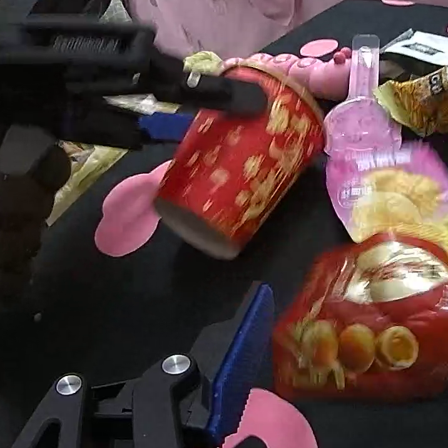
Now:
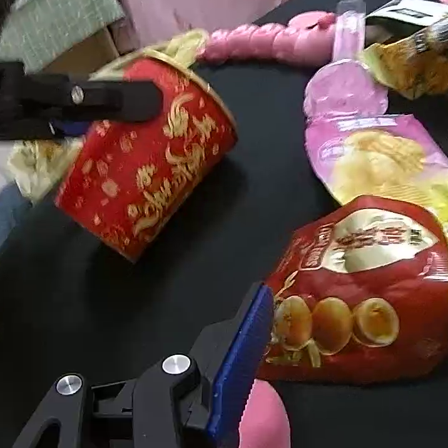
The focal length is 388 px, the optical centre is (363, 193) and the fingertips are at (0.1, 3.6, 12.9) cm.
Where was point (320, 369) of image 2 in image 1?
[344, 390]
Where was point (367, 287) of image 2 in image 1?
[390, 316]
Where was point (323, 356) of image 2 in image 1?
[347, 378]
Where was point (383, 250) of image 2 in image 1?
[404, 283]
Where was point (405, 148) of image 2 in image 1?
[420, 187]
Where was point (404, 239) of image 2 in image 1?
[422, 273]
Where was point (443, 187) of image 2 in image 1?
out of view
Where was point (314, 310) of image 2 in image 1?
[340, 335]
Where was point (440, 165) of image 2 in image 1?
out of view
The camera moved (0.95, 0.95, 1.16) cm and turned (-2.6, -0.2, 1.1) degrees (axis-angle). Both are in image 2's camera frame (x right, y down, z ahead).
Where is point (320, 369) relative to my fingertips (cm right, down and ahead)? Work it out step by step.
Same point in image 1: (344, 390)
Lens distortion: noticeable, but triangulation still works here
Without the rotation = (344, 390) rotated by (2.6, 0.2, -1.1) degrees = (349, 369)
Parallax in x = 349 - 320 = 29 px
Pixels from centre = 349 - 363 = -14 px
Depth = (focal length * move right - pixels from centre * move ahead) / parallax = (388 * 0.95 - (-14) * 1.16) / 29 = (368.6 - (-16.24)) / 29 = 384.84 / 29 = 13.3 cm
Right of the camera ≈ -1.6 cm
Down from the camera ≈ 6.6 cm
From the fingertips = (right, down, depth) - fingertips = (-1.6, 6.6, 13.3) - (0.1, 3.6, 12.9) = (-1.7, 3.0, 0.4) cm
Would the fingertips close on that exact spot? no
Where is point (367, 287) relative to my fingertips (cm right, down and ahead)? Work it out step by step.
Same point in image 1: (390, 316)
Lens distortion: small
Without the rotation = (390, 316) rotated by (2.6, 0.2, -1.1) degrees = (393, 296)
Parallax in x = 393 - 367 = 26 px
Pixels from centre = 393 - 363 = 30 px
Depth = (focal length * move right - pixels from centre * move ahead) / parallax = (388 * 0.95 - 30 * 1.16) / 26 = (368.6 - 34.8) / 26 = 333.8 / 26 = 12.8 cm
Right of the camera = (x - centre x) * depth / focal length = (367 - 363) * 12.8 / 388 = 0.1 cm
Down from the camera = (y - centre y) * depth / focal length = (287 - 193) * 12.8 / 388 = 3.1 cm
From the fingertips = (right, down, depth) - fingertips = (0.1, 3.1, 12.8) - (0.1, 3.6, 12.9) = (0.0, -0.5, -0.1) cm
Would the fingertips close on that exact spot? yes
